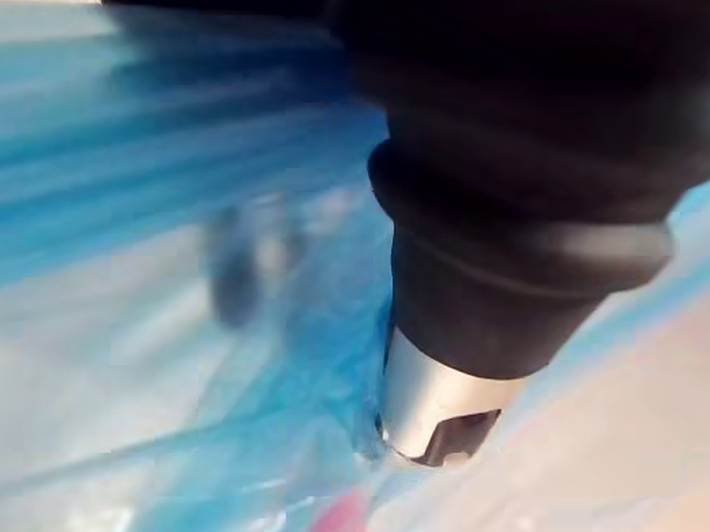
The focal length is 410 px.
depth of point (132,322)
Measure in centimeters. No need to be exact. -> 15 cm
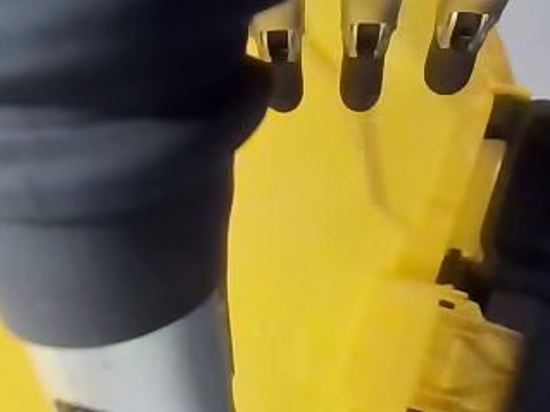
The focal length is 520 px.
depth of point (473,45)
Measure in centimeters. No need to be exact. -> 15 cm
